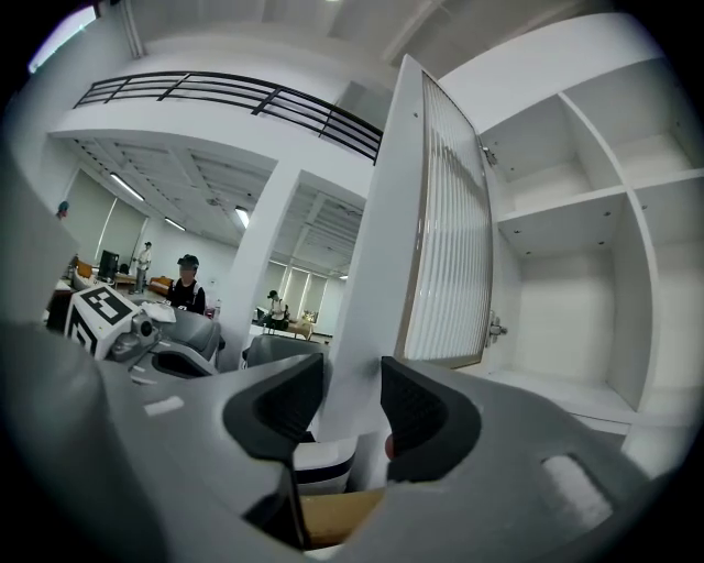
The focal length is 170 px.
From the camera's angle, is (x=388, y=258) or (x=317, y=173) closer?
(x=388, y=258)

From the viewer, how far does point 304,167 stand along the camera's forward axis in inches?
48.73

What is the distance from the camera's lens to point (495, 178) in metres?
0.303

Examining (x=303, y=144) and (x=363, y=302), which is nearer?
(x=363, y=302)

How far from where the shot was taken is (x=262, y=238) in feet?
3.605

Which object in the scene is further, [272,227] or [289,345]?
[272,227]

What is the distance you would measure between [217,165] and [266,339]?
2272 mm

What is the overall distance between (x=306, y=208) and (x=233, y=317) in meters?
1.621

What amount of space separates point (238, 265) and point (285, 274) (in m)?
4.239

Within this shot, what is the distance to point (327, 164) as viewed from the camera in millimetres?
1325

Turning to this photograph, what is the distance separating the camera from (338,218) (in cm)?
227.6

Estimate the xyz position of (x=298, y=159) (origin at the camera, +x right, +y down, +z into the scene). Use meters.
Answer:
(-0.457, -1.016, 1.220)

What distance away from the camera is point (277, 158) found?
1.149 metres

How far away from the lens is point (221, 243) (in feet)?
13.719

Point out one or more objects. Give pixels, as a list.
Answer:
- white cabinet (571, 254)

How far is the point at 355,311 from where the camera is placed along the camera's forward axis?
0.113m

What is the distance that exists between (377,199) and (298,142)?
65.78 inches

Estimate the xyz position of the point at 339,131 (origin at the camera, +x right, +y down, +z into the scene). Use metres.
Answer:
(-0.148, -1.735, 1.588)
